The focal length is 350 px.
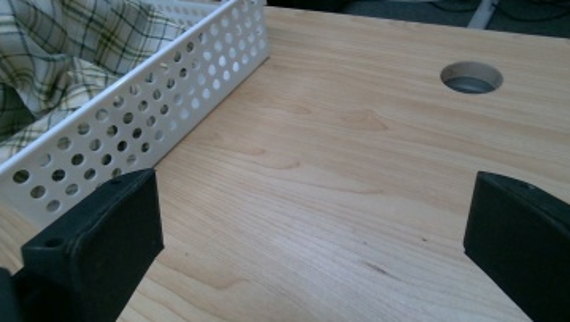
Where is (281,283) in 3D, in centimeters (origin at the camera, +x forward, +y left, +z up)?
(20.4, 0.2, -7.2)

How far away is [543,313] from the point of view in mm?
70

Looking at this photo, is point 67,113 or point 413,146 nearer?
point 67,113

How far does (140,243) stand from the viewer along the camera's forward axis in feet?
0.26

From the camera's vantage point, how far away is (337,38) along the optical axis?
15.11 inches

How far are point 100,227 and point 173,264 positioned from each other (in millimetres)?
172

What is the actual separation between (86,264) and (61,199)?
197mm

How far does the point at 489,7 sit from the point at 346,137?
1.59 metres

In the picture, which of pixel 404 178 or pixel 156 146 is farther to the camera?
pixel 156 146

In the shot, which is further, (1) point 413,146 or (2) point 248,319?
(1) point 413,146

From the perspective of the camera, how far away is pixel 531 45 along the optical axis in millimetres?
322

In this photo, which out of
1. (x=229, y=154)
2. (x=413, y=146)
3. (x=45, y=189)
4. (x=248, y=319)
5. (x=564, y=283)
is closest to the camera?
(x=564, y=283)

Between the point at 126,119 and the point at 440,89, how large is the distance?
0.848 feet

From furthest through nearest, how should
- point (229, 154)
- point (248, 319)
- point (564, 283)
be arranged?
point (229, 154) → point (248, 319) → point (564, 283)

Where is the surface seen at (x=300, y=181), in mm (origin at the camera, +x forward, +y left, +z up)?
(254, -12, -15)

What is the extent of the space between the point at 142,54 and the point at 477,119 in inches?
11.46

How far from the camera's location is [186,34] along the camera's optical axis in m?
0.26

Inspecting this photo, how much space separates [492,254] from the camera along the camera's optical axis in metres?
0.08

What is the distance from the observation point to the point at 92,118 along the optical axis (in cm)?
22.2

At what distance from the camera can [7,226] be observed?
265 millimetres

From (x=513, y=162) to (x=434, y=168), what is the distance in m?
0.05

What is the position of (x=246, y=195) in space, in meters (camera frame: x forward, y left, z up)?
(0.252, 0.028, -0.026)

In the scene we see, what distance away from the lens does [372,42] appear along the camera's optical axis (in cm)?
36.8
